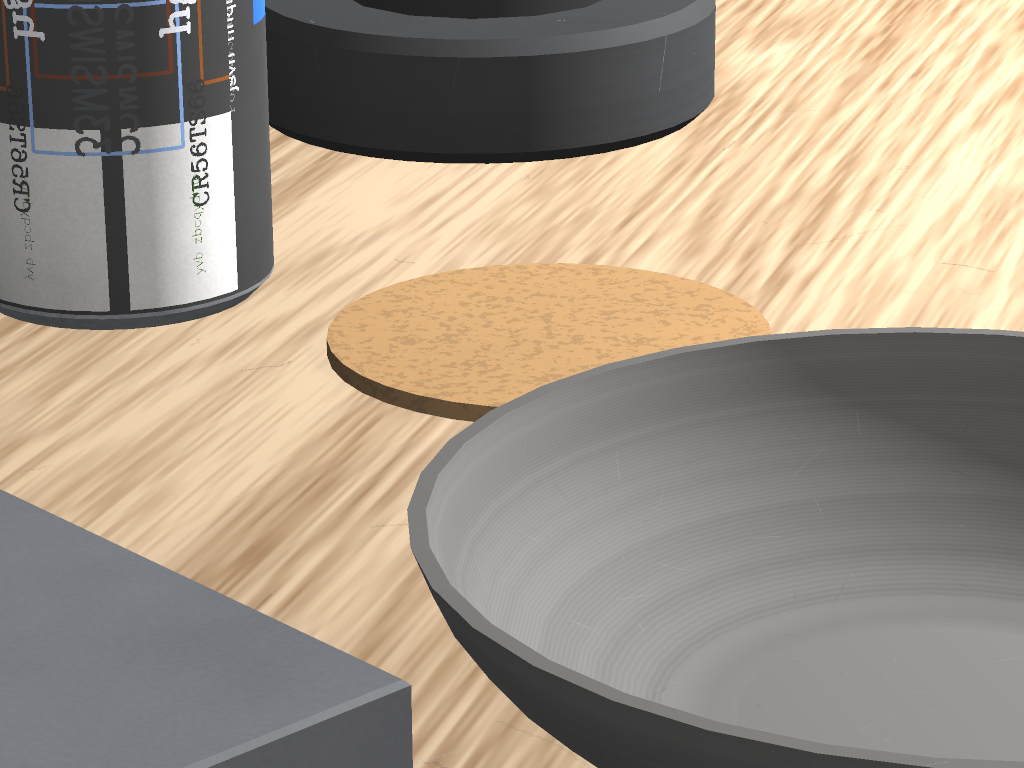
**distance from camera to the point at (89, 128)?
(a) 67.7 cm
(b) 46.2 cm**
(a)

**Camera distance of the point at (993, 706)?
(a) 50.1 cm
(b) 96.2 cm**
(a)

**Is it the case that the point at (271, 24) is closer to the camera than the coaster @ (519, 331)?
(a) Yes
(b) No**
(b)

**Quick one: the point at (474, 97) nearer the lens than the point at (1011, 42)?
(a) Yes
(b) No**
(a)

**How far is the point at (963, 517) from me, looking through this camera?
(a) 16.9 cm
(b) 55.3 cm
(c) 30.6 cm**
(b)

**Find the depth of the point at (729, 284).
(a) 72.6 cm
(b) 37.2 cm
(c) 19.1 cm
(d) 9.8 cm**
(a)

